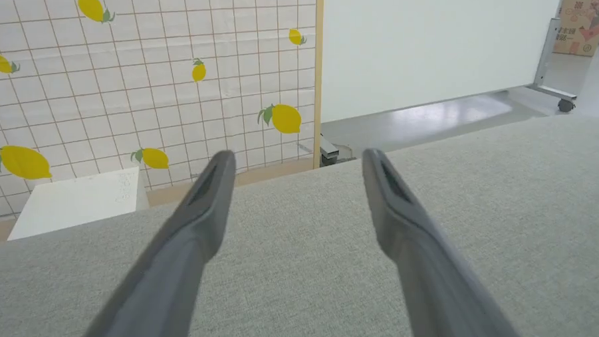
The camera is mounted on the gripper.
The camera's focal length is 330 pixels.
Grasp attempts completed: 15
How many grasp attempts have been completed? 15 grasp attempts have been completed.
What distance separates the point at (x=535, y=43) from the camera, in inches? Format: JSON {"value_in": 53.7}
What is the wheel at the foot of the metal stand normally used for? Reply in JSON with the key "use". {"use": "rolling the stand across the floor"}
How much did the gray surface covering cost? Can't tell from the photo.
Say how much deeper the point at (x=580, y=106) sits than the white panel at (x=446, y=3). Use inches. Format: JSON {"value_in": 15.8}
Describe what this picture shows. Two dark gripper fingers are held over an empty gray surface, with a lemon-patterned grid panel and a plain white board behind it.
